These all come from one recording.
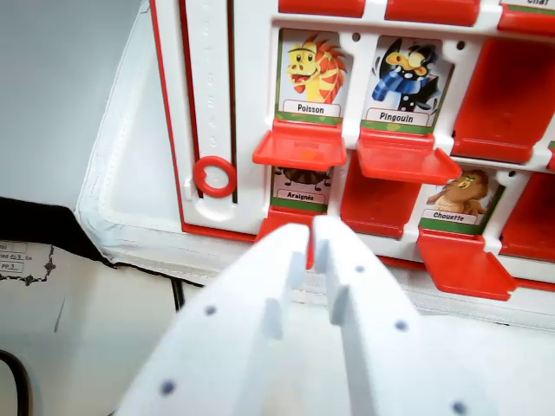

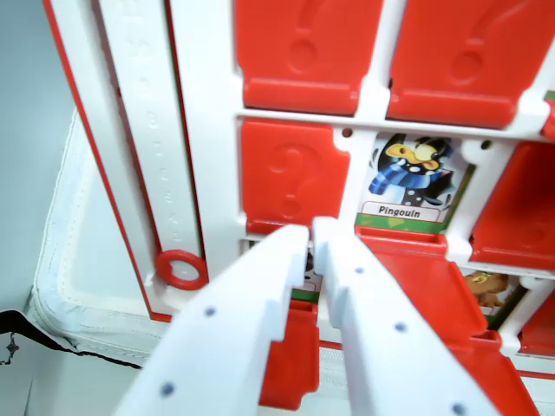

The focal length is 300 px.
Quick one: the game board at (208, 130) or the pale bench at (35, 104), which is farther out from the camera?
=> pale bench
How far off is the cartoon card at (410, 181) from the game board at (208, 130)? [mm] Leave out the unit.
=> 56
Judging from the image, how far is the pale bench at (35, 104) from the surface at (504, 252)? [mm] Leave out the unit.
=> 191
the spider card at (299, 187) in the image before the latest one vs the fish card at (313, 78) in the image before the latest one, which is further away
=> spider card
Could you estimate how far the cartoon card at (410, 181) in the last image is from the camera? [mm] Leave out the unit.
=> 84
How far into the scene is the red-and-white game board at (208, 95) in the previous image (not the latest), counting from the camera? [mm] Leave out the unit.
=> 113
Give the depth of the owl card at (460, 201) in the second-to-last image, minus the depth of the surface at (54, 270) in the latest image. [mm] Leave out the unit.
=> -21
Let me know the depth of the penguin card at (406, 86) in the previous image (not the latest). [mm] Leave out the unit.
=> 106
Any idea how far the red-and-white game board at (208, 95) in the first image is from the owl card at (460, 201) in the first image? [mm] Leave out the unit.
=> 109
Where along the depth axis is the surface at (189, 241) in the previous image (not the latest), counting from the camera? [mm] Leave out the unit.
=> 154
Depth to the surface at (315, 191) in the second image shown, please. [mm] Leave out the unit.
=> 82
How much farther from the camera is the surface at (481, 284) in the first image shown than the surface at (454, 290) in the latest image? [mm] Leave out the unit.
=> 28
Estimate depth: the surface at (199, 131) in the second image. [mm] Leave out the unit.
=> 76
